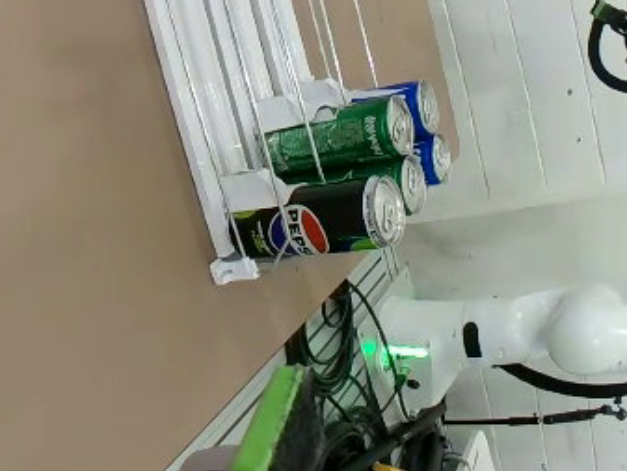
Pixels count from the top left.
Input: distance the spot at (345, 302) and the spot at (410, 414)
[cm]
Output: 26.4
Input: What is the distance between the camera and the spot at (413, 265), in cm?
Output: 236.1
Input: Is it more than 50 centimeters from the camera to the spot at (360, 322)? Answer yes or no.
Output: Yes.
